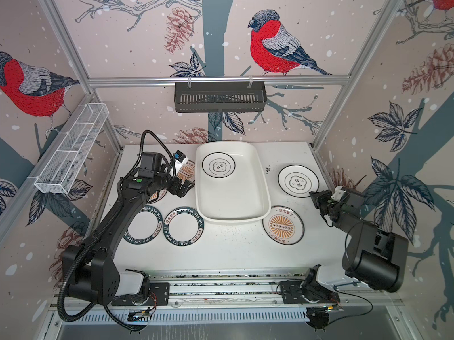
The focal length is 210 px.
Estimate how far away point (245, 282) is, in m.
0.78
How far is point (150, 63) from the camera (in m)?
0.91
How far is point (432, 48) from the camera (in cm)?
59.1
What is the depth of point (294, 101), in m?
1.06
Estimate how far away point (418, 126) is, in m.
0.63
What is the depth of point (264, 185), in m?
0.96
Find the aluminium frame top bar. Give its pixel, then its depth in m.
(319, 80), 0.940 m
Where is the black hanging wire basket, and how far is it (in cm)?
(189, 97), 95.6 cm
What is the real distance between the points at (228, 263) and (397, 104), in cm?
83.6
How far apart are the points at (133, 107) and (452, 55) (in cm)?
115.8
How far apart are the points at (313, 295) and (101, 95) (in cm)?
121.4
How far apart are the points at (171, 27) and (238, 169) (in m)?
0.71
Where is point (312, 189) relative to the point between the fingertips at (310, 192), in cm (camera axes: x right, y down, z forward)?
1.3, -1.2, 0.7
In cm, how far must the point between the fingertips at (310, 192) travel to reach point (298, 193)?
5.0
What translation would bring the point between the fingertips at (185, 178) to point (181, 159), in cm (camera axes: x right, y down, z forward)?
-0.2, -7.6, -11.5
